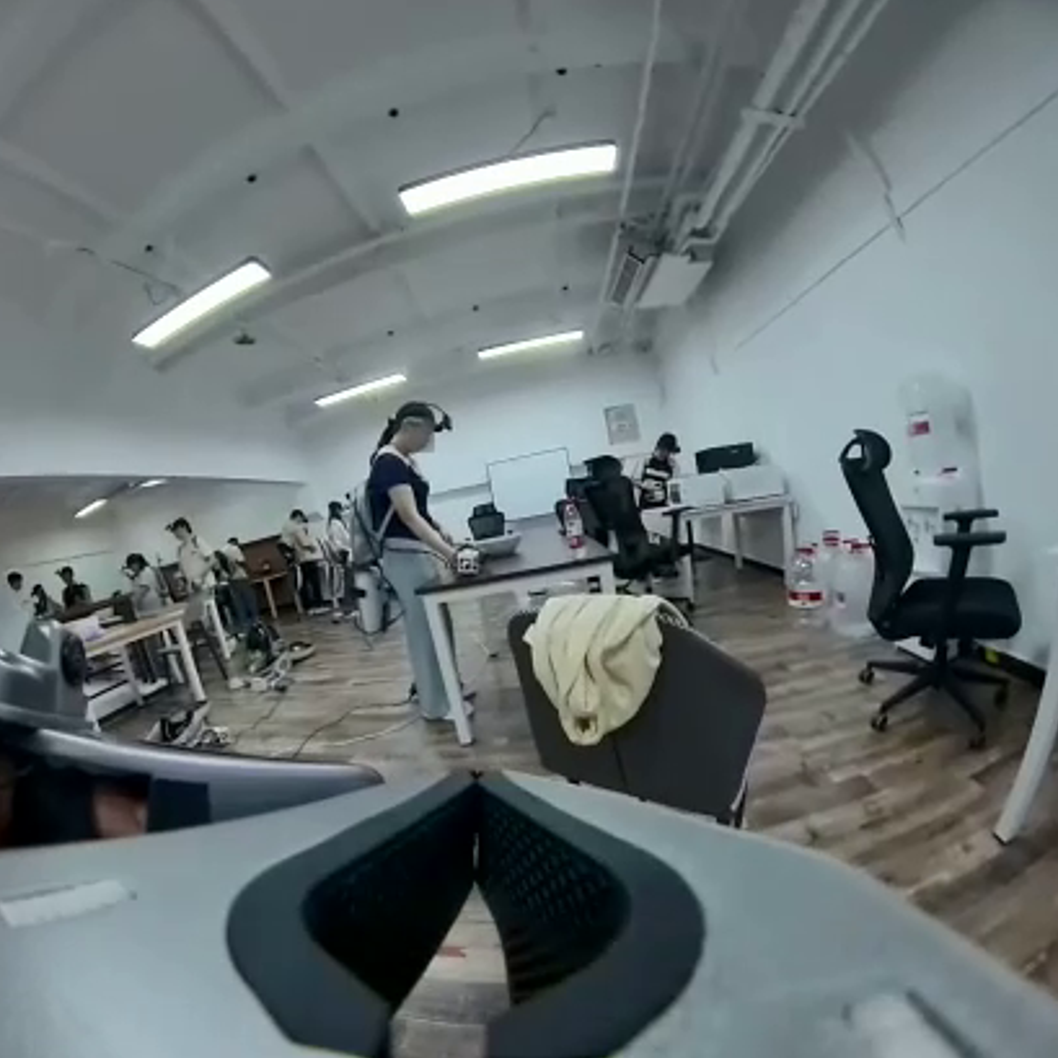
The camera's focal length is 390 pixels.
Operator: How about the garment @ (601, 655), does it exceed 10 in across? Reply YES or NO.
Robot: NO.
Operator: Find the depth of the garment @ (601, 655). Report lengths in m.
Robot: Maybe 0.448 m.
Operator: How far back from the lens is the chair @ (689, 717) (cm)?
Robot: That's 48.6 cm.
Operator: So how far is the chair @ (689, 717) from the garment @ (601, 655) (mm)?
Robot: approx 179 mm
